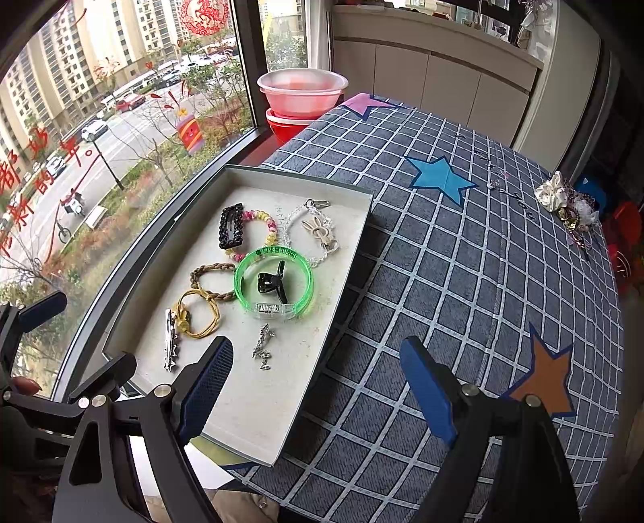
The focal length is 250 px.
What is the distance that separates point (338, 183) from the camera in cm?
27.8

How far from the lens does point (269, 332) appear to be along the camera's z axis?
0.730 ft

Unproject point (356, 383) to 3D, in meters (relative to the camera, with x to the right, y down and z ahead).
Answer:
(0.036, 0.094, 0.199)

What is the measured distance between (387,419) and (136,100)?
102.3 centimetres

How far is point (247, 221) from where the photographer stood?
29.0 cm

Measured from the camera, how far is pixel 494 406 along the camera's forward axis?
0.060 m

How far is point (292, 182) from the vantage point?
0.298m

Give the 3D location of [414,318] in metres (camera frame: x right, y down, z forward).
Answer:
(0.096, 0.042, 0.225)

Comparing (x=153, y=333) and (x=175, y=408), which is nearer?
(x=175, y=408)

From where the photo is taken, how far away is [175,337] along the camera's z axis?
8.57 inches

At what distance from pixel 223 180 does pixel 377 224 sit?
218 mm

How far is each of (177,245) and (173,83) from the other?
2.706 ft

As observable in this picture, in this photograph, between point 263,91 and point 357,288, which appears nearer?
point 357,288

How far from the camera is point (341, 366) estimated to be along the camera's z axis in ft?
0.682

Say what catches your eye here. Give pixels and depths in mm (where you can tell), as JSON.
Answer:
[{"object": "green bangle", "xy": [274, 278]}, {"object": "silver star clip", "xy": [170, 342], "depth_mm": 212}, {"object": "yellow hair tie", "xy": [197, 318]}, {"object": "cream fabric flower", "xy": [550, 194]}, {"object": "black hair clip", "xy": [230, 225], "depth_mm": 270}, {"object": "small silver chain", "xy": [259, 349]}]

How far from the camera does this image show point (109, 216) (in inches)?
25.08

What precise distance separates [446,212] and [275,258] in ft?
0.760

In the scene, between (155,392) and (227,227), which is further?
(227,227)
